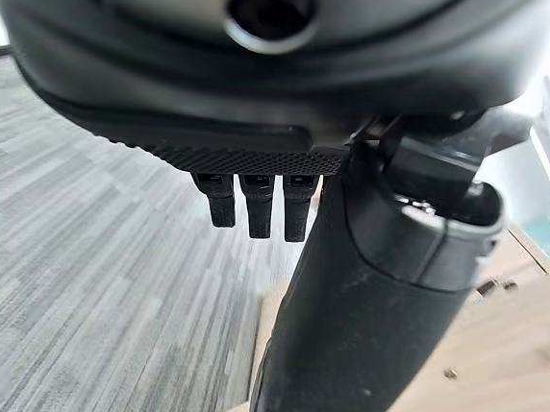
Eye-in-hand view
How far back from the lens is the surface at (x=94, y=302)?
About 72.2 centimetres from the camera.
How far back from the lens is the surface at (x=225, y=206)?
About 17.3 centimetres from the camera.
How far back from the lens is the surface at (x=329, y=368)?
About 5.8 centimetres from the camera.
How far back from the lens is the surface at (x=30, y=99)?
About 95.5 centimetres from the camera.
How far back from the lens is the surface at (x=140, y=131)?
About 5.9 centimetres from the camera.
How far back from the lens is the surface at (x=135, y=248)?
About 89.8 centimetres from the camera.
